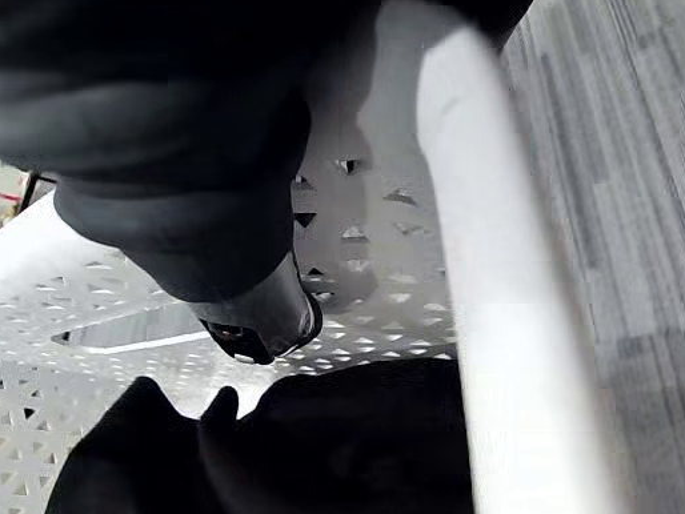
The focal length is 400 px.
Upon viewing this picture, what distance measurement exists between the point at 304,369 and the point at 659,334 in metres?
0.56

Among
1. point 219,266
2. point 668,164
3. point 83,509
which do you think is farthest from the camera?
point 668,164

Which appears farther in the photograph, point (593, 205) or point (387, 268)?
point (593, 205)

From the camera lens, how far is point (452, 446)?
5.27 inches

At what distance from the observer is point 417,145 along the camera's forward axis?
0.07m

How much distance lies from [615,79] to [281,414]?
0.77m

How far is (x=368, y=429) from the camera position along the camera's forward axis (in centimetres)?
14.7

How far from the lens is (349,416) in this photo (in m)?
0.15

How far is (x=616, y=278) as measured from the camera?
58.1 centimetres

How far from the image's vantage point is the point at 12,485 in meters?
0.21

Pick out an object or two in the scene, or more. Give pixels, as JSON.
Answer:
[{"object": "black garment", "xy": [311, 474]}]

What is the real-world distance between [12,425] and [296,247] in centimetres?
24.9

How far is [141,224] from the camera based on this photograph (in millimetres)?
54

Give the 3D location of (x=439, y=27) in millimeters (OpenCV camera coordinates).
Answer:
(14, -33, 57)

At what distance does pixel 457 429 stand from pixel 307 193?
10.3 cm

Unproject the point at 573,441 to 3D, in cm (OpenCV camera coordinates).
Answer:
(2.1, 1.7, 3.8)

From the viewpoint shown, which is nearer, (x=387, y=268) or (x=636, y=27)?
(x=387, y=268)

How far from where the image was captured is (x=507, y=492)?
0.136ft
